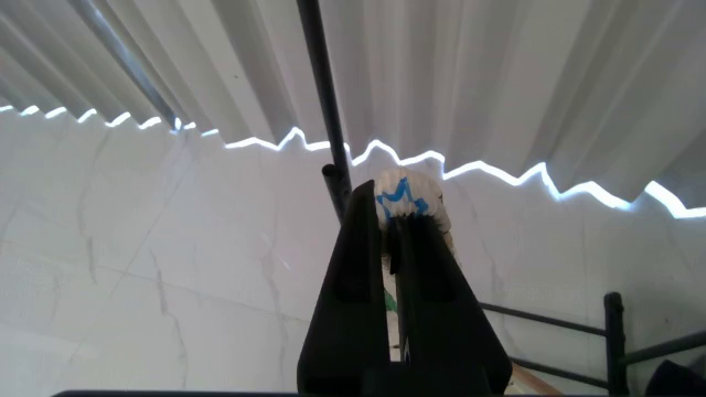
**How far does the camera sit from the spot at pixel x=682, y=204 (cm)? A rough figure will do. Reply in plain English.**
Seen from the camera, the spot at pixel x=682, y=204 lies at a depth of 115cm.

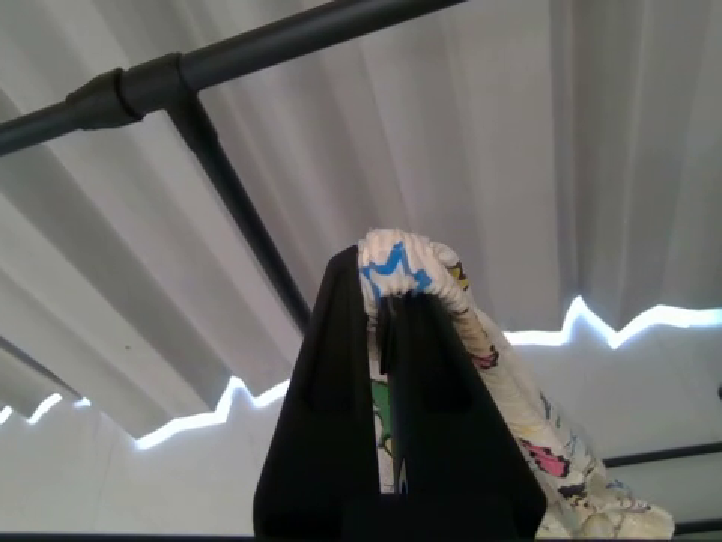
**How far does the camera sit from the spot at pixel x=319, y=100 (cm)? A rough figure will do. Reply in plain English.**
Seen from the camera, the spot at pixel x=319, y=100 lies at a depth of 84cm.

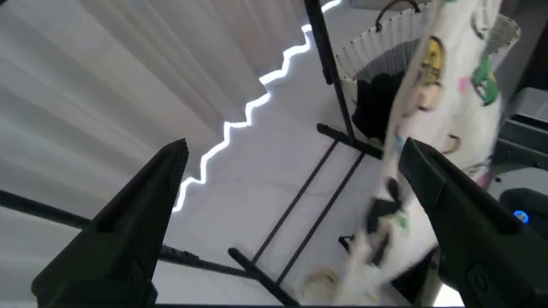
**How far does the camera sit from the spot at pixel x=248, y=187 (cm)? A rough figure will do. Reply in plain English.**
Seen from the camera, the spot at pixel x=248, y=187 lies at a depth of 137cm.

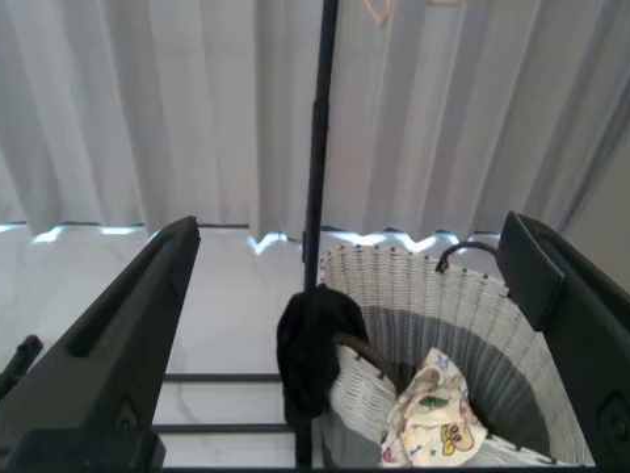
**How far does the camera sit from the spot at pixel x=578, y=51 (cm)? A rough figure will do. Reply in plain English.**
Seen from the camera, the spot at pixel x=578, y=51 lies at a depth of 116cm.

